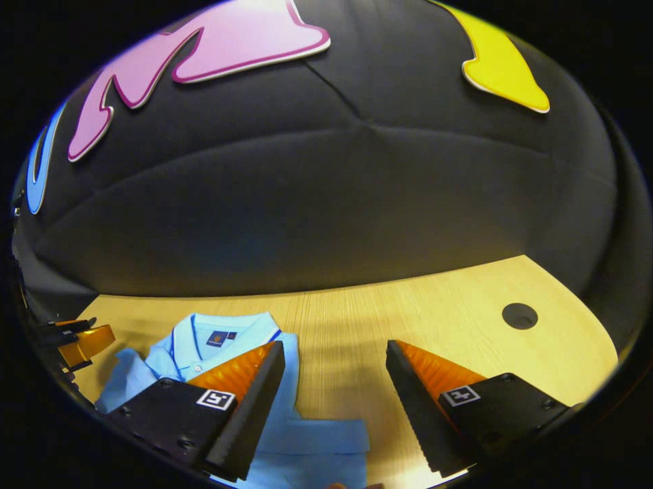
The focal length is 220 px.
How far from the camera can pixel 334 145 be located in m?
0.171

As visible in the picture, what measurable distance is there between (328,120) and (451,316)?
27.3cm

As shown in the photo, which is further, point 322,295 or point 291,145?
point 322,295

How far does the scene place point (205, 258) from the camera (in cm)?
25.3

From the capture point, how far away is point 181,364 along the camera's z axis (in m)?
0.191

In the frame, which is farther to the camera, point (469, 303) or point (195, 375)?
point (469, 303)

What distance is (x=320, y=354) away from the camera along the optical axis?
0.210 m

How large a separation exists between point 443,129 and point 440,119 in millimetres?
11

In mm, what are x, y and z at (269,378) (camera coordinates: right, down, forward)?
(-32, 83, 96)

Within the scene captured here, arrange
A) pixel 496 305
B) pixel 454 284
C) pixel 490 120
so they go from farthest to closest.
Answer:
pixel 454 284, pixel 496 305, pixel 490 120

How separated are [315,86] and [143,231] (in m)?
0.275

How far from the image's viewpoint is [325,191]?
0.663 feet

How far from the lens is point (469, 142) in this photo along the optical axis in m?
0.162

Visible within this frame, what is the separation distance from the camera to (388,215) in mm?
223

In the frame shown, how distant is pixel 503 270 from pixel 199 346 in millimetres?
474

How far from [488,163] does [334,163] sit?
17.1 centimetres

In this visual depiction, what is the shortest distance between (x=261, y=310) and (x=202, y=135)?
10.32 inches

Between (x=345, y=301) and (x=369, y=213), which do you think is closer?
(x=369, y=213)

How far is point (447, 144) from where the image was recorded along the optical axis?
0.167 m

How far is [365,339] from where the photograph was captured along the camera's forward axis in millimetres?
221

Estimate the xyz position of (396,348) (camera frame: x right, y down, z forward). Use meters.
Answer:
(0.046, 0.077, 0.124)

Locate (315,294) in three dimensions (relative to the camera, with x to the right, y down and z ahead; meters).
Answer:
(-0.015, 0.081, 0.305)

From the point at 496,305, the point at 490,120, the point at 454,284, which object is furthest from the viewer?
the point at 454,284
